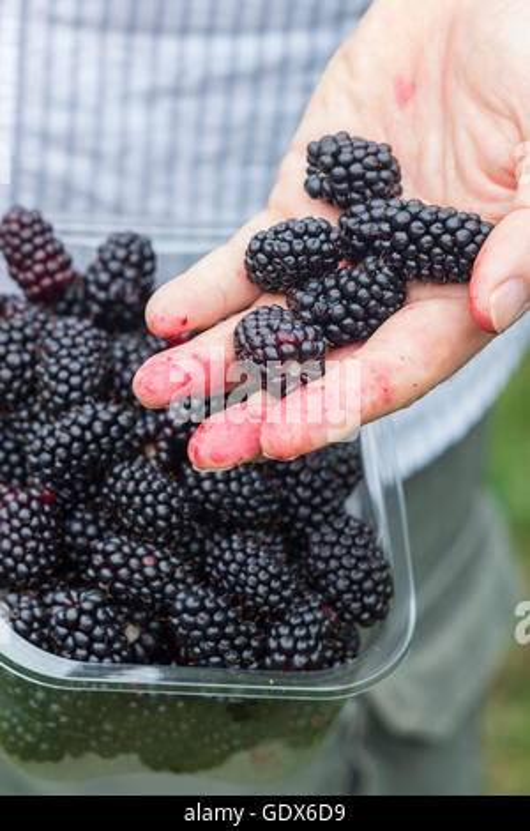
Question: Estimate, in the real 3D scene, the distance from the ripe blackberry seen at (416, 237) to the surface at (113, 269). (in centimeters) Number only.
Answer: 7.6

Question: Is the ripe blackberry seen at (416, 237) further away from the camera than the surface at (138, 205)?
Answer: no

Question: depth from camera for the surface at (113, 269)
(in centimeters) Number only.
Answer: 32.2

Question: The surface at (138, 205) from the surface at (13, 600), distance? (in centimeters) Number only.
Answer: 11.9

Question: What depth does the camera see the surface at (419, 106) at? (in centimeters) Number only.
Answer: 31.2

